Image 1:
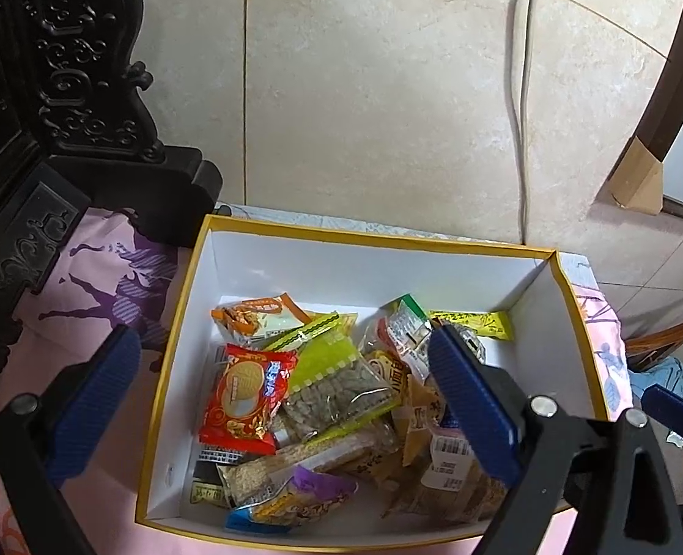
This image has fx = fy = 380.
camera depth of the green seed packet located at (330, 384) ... 10.8 in
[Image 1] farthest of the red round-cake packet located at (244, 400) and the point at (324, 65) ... the point at (324, 65)
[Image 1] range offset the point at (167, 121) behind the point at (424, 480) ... 4.5 in
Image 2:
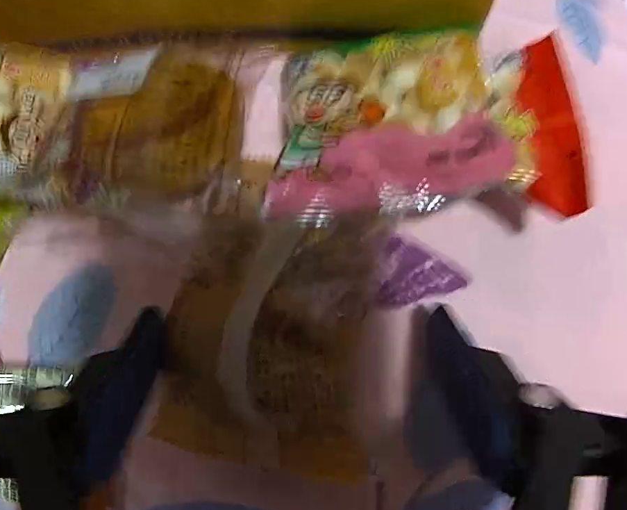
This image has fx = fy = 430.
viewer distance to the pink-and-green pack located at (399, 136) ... 4.0 in
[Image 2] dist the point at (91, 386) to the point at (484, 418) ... 3.1 in
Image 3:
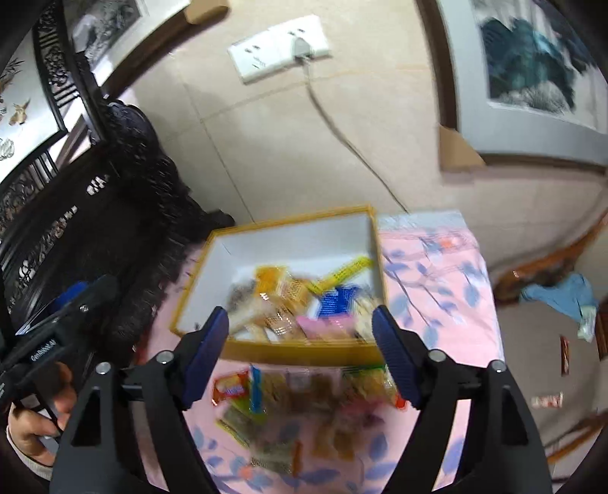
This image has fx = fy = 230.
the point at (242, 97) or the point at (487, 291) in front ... the point at (487, 291)
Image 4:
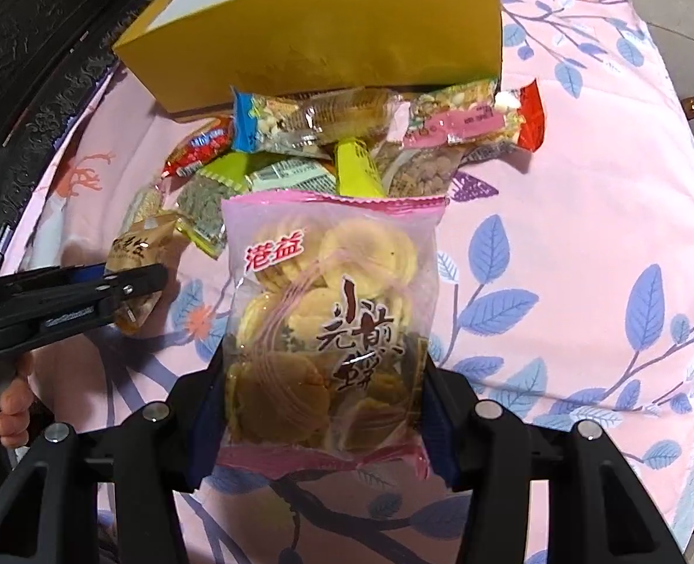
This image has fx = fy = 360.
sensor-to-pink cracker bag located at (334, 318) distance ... 4.0 in
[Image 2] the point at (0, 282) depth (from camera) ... 5.3 in
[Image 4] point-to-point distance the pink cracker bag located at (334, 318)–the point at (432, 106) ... 7.0 in
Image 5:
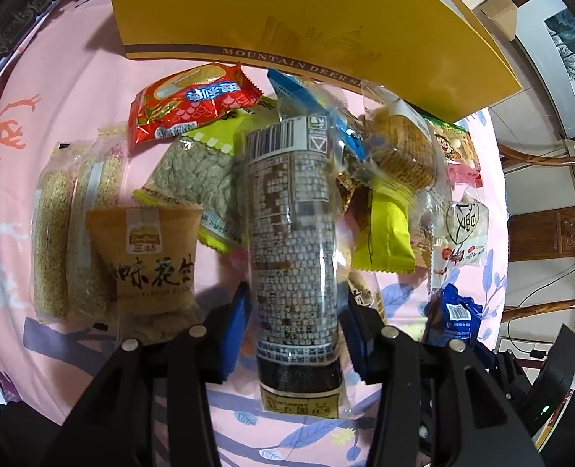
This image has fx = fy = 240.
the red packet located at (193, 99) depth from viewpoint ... 4.2 in
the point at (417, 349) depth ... 2.4 in
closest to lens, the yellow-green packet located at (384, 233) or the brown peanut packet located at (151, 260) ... the brown peanut packet
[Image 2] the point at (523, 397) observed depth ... 3.0 in
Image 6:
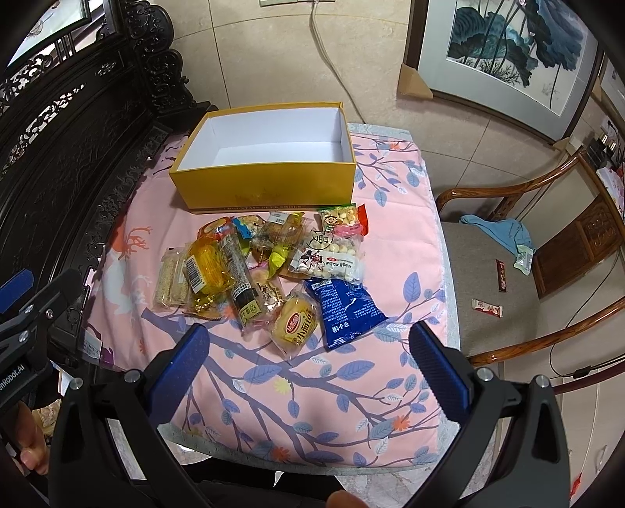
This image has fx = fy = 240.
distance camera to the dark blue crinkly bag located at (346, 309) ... 12.8 in
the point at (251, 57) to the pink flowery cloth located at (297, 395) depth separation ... 5.7 in
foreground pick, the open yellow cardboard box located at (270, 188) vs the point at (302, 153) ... the open yellow cardboard box located at (270, 188)
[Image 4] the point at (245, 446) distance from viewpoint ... 3.7 in
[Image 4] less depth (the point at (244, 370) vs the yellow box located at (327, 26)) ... the point at (244, 370)
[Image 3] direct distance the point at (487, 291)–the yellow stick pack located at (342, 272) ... 10.8 in
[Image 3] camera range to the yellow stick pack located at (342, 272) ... 16.4 in
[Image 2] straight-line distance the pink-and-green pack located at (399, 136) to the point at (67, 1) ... 5.0 in
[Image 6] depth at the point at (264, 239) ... 14.7 in
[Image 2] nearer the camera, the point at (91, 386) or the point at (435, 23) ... the point at (91, 386)
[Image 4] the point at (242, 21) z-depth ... 7.8 in
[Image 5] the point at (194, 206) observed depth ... 4.6 in
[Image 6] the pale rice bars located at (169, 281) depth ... 14.4 in
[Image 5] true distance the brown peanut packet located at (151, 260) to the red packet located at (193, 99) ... 3.4 in
